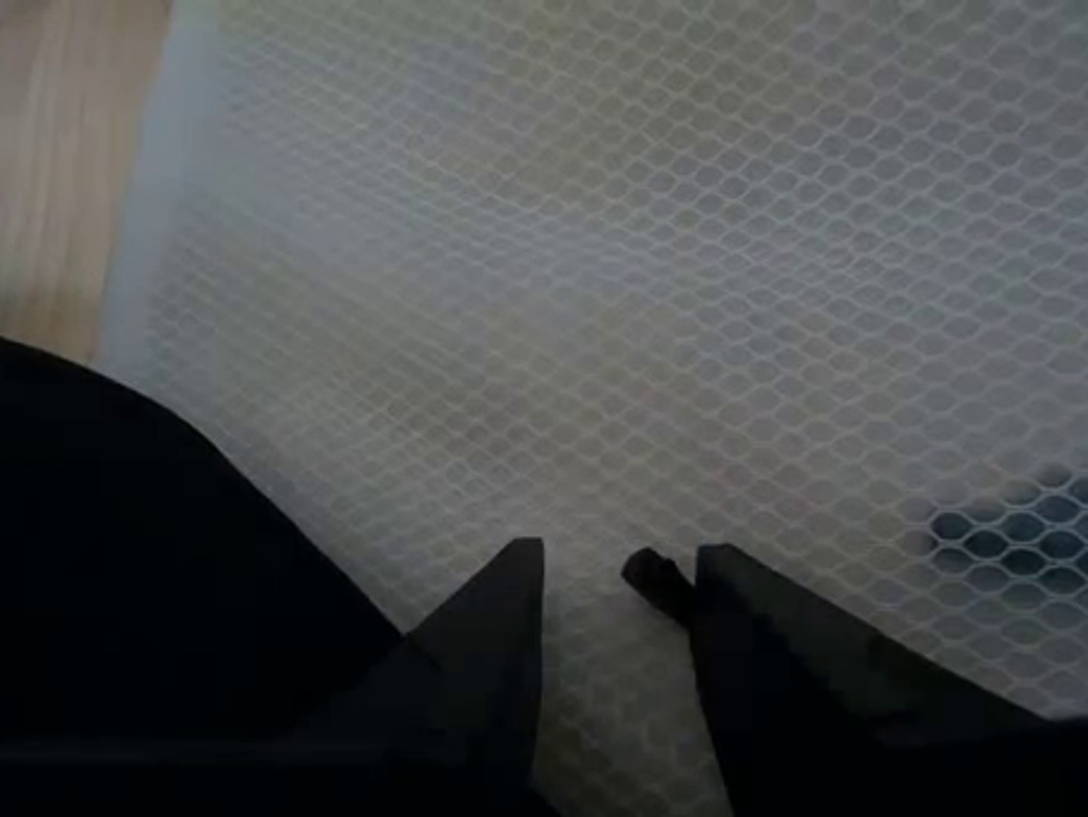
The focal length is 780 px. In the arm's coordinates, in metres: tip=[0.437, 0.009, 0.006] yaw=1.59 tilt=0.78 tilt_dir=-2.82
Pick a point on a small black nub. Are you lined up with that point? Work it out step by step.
Small black nub: pixel (655, 576)
Going straight down, the gripper lands at: (604, 578)
Offset right in the image ≈ 0.008 m
Offset up in the image ≈ 0.000 m
Image right, in the arm's axes = (cos(yaw), sin(yaw)) = (cos(1.59), sin(1.59)) = (-0.019, 1.000)
Image up, in the arm's axes = (-sin(yaw), cos(yaw)) = (-1.000, -0.019)
Move = offset right × image right + offset up × image up = 0.008 × (-0.019, 1.000) + 0.000 × (-1.000, -0.019) = (0.000, 0.008) m
Target = tip + move = (0.437, 0.009) + (0.000, 0.008) = (0.437, 0.017) m
Distance to move = √(0.000² + 0.008²) = 0.008 m
Lined up (within 0.02 m)? 0.008 < 0.02, so yes
